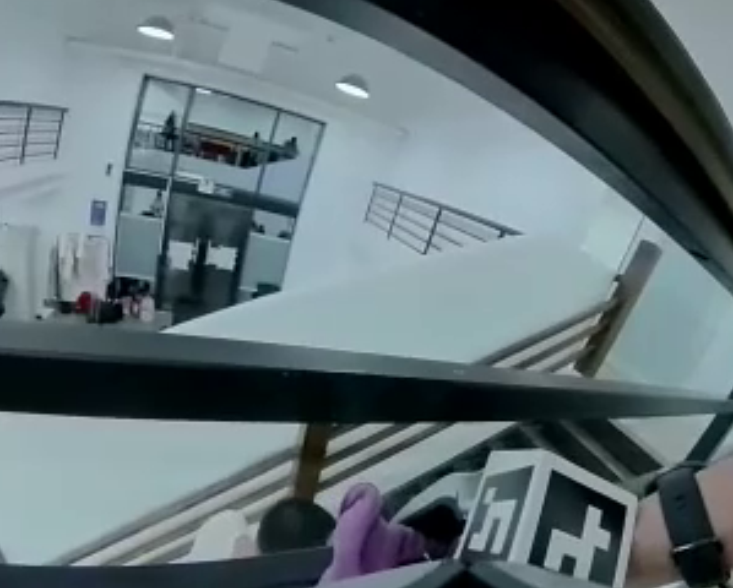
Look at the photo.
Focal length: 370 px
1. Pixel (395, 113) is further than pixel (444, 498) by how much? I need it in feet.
22.7
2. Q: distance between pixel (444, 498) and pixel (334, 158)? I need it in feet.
25.4
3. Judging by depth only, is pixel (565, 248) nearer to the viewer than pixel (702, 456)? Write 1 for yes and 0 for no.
0
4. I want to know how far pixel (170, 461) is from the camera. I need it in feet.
5.8
